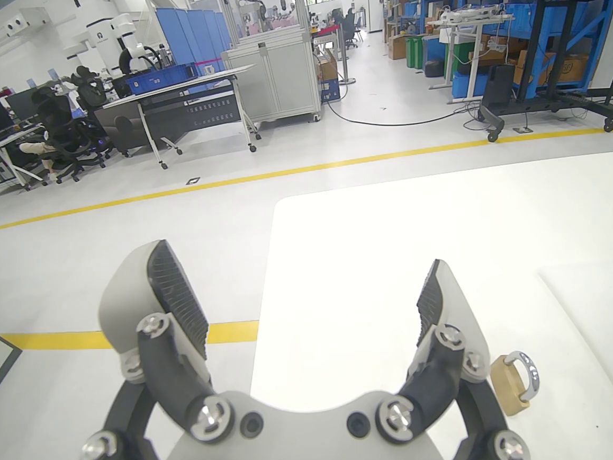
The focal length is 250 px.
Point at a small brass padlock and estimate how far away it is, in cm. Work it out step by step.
Pixel: (514, 396)
Edge pixels: (507, 355), (525, 408)
Size in the image = √((525 − 507)² + (408 − 355)²) = 56 px
True size ≈ 4.5 cm
Distance from the camera = focal length × true size / size in the image = 250 × 4.5 / 56 = 20.1 cm
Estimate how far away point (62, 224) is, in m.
2.456
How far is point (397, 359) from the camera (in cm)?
27.5
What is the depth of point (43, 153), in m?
3.315
